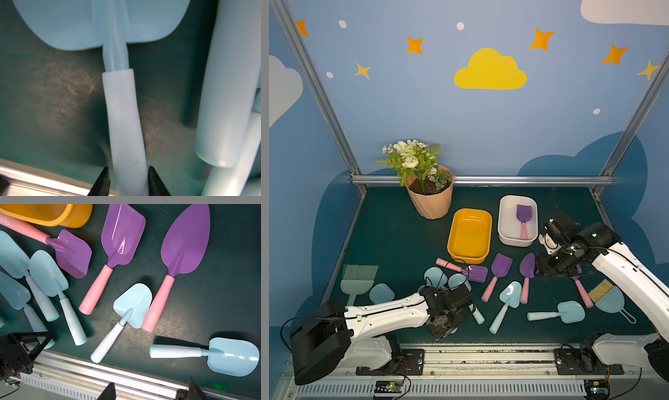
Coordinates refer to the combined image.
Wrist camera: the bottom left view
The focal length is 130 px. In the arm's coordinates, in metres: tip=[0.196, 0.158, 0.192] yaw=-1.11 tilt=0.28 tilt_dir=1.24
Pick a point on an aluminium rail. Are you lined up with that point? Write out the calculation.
Aluminium rail: at (82, 366)
Spot straight below the gripper: (168, 318)
Gap right in the picture ~ -0.220 m
Gap up in the picture ~ -0.141 m
Picture right, in the arm's axes = (cos(yaw), sin(yaw)) = (cos(-1.11), sin(-1.11)) = (0.445, -0.896)
Picture up, in the arm's axes = (-sin(yaw), cos(yaw)) = (0.896, 0.445)
Move = gap right * picture right + gap up * picture up = -0.220 * (0.445, -0.896) + (-0.141) * (0.896, 0.445) = (-0.224, 0.134) m
New position = tip + move = (0.196, 0.158) + (-0.224, 0.134) = (-0.028, 0.292) m
Distance to move = sqrt((-0.224)**2 + 0.134**2) = 0.261 m
Lined up (within 0.02 m)? 0.261 >= 0.02, so no
